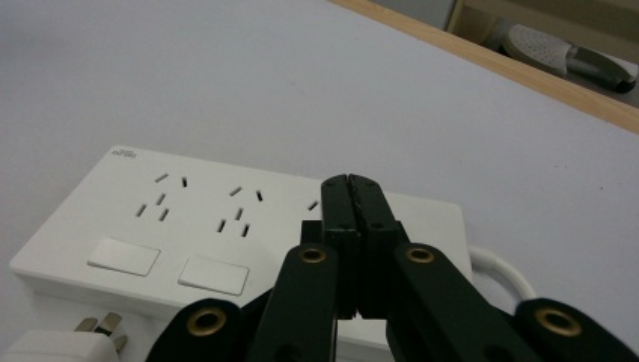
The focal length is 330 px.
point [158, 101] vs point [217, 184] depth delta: 9 centimeters
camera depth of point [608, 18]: 101 centimeters
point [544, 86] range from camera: 36 centimeters
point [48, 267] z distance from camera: 15 centimeters
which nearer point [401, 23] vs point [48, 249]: point [48, 249]
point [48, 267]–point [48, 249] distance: 1 centimeter
